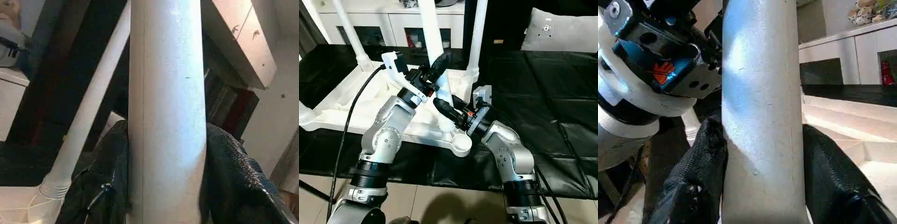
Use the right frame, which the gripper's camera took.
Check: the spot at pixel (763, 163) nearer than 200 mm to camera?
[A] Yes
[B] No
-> A
